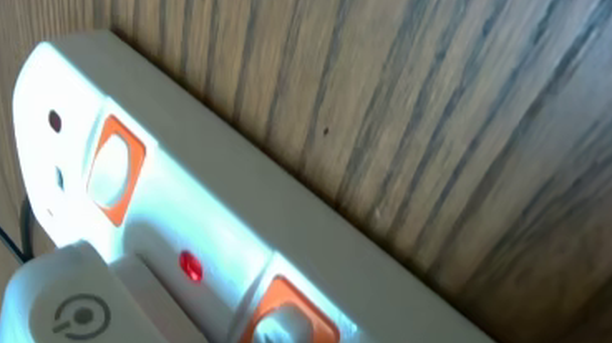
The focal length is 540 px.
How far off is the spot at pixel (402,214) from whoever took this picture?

0.095 meters

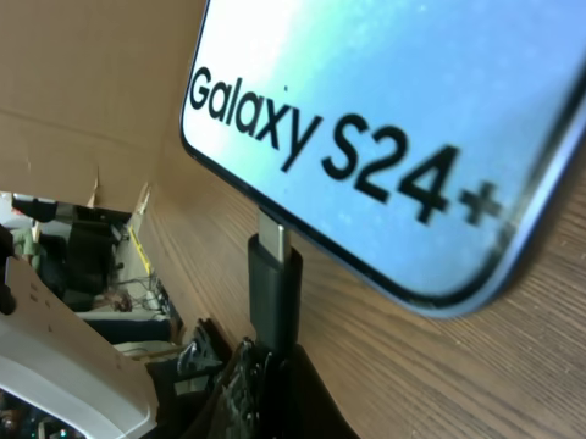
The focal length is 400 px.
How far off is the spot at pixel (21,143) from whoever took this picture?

0.727 meters

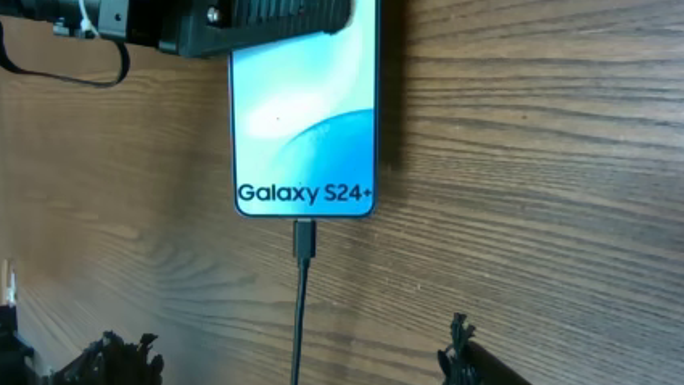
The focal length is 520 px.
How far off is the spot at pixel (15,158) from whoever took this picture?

0.781 meters

